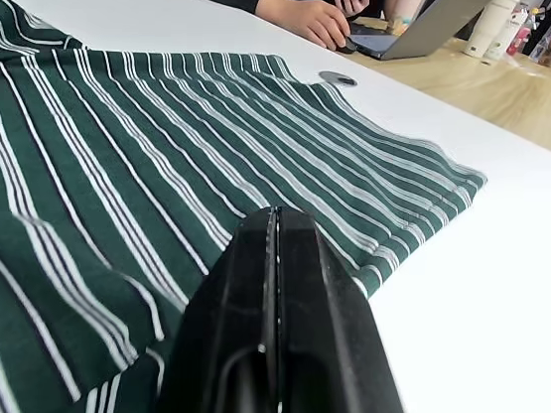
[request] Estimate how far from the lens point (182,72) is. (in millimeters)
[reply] Roughly 329mm from the viewpoint.
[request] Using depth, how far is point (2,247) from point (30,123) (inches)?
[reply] Approximately 4.3in.
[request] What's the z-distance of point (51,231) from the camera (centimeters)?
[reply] Maybe 14.7cm.
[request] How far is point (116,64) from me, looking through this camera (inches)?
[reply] 11.4in.
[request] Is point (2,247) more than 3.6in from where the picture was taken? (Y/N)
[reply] Y
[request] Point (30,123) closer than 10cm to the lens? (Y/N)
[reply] N
